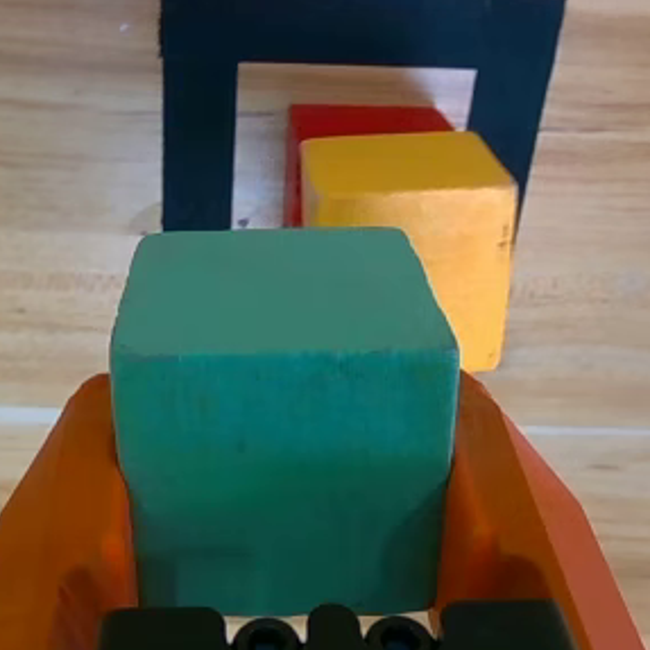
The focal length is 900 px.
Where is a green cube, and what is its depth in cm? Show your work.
Pixel: (288, 365)
Opposite edges: (116, 421), (454, 421)
Apparent size = 454 - 116 = 338 px
Physical size ≈ 4.1 cm
Depth = focal length * physical size / apparent size = 900 * 4.1 / 338 = 10.9 cm
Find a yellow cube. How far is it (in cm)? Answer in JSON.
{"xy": [438, 186], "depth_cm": 16.7}
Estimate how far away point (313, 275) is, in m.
0.12
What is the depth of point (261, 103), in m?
0.24
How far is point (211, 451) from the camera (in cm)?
11.0
